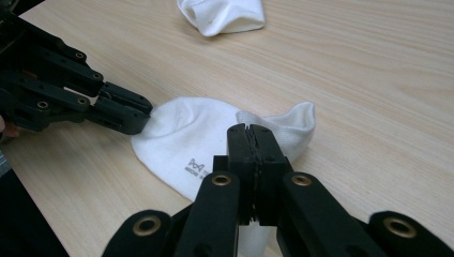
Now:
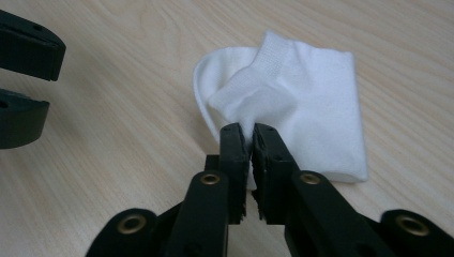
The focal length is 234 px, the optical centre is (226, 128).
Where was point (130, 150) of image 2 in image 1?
[156, 44]
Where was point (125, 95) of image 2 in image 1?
[150, 28]
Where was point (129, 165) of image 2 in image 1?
[156, 48]
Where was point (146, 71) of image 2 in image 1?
[158, 17]
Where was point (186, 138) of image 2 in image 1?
[181, 34]
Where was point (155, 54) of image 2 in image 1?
[161, 10]
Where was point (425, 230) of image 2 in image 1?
on the gripper
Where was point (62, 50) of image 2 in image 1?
moved
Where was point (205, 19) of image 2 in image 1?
out of view
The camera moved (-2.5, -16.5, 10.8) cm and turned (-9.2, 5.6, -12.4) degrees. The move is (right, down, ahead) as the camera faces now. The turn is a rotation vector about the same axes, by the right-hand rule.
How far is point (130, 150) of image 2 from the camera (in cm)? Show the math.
Same point in image 1: (156, 44)
Lens distortion: small
Corrected for the turn = (156, 44) rotated by (9.2, -5.6, 12.4) degrees = (150, -23)
Parallax in y = -23 - 150 = -173 px
Pixels from centre = -23 - 128 = -151 px
Depth = (focal length * move down - pixels from centre * move ahead) / parallax = (234 * (-16.5) - (-151) * 10.8) / (-173) = (-3861 - (-1630.8)) / (-173) = -2230.2 / (-173) = 12.9 cm
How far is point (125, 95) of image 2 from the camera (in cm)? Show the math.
Same point in image 1: (150, 28)
Lens distortion: small
Corrected for the turn = (150, 28) rotated by (9.2, -5.6, 12.4) degrees = (146, -44)
Parallax in y = -44 - 95 = -139 px
Pixels from centre = -44 - 128 = -172 px
Depth = (focal length * move down - pixels from centre * move ahead) / parallax = (234 * (-16.5) - (-172) * 10.8) / (-139) = (-3861 - (-1857.6)) / (-139) = -2003.4 / (-139) = 14.4 cm
